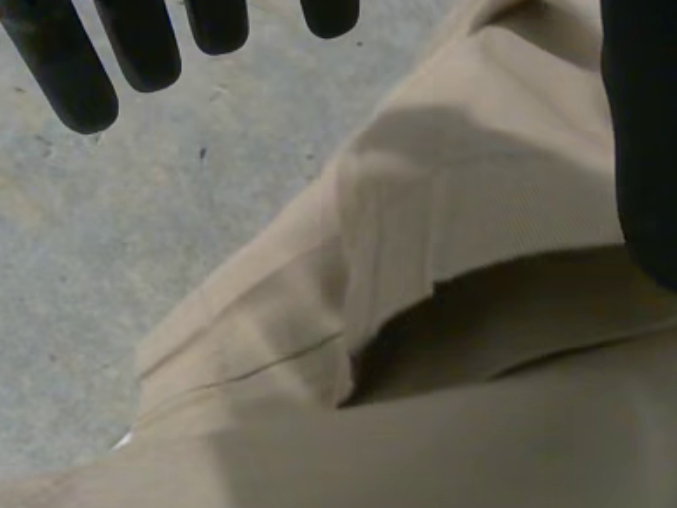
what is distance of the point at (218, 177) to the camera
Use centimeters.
44.6 centimeters
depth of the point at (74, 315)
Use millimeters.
427 millimeters
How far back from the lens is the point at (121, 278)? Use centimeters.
43.4 centimeters
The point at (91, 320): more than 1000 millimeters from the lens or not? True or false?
False
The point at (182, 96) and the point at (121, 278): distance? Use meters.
0.123 meters
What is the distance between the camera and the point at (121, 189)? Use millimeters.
429 millimeters
